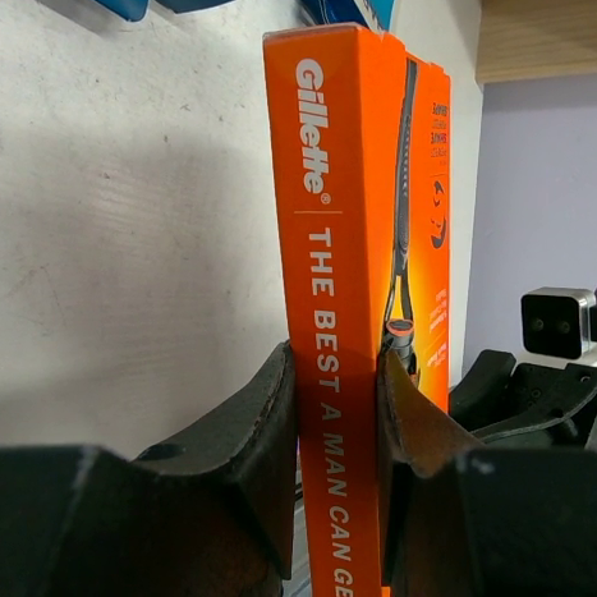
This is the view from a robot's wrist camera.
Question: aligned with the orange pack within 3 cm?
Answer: no

